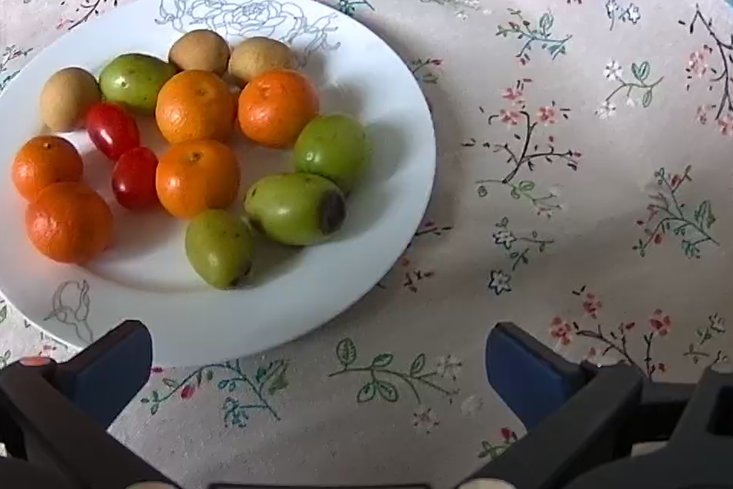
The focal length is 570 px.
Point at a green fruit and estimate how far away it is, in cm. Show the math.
Position in the image: (297, 209)
Endpoints: (244, 209), (345, 209)
Size in the image = 345 - 244 = 101 px
Actual size: about 3.5 cm
Distance = focal length * actual size / size in the image = 570 * 3.5 / 101 = 19.8 cm
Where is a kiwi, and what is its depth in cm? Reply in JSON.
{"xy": [72, 88], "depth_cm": 23.1}
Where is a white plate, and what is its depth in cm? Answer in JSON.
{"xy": [144, 279], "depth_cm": 20.1}
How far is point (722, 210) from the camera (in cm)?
19.9
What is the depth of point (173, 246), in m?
0.210
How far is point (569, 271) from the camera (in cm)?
20.8
